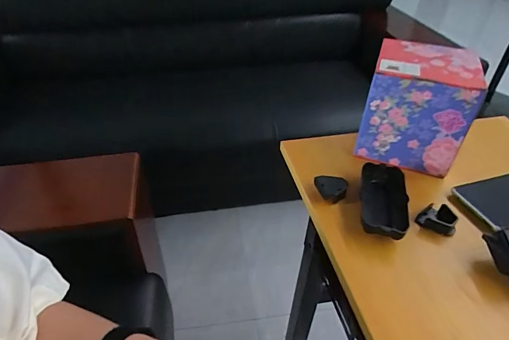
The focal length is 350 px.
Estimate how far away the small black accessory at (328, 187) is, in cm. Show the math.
Edges: (314, 185), (348, 185)
True size ≈ 4.5 cm
Apparent size = 348 - 314 = 34 px
Distance from the camera = focal length × true size / apparent size = 350 × 4.5 / 34 = 46.3 cm
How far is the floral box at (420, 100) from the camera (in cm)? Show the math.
Edges: (439, 45), (406, 169)
True size ≈ 18.5 cm
Apparent size = √((439 - 406)² + (169 - 45)²) = 128 px
Distance from the camera = focal length × true size / apparent size = 350 × 18.5 / 128 = 50.6 cm
